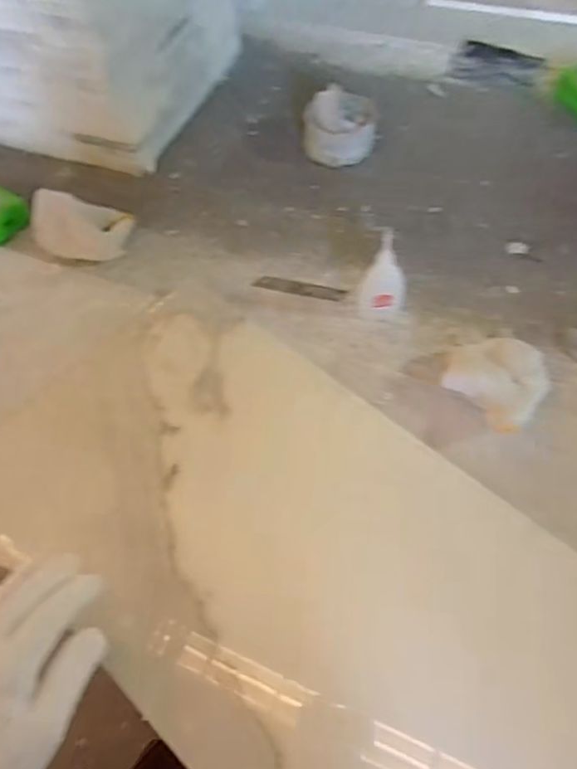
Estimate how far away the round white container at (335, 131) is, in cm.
68.4
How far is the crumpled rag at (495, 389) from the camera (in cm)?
50.5
